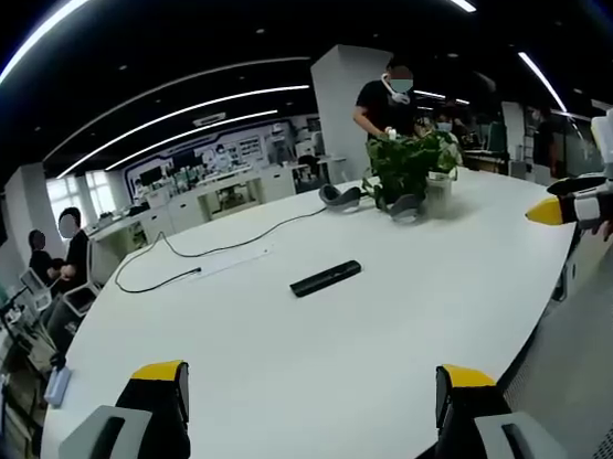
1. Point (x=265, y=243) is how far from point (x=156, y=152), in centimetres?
461.3 centimetres
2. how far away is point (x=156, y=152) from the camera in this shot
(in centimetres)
386.1 centimetres
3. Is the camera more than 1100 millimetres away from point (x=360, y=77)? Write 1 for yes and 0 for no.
1
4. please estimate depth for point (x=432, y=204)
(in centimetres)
65.6 centimetres
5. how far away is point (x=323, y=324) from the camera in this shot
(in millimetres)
348 millimetres
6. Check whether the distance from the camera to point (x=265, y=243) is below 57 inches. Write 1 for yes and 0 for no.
1
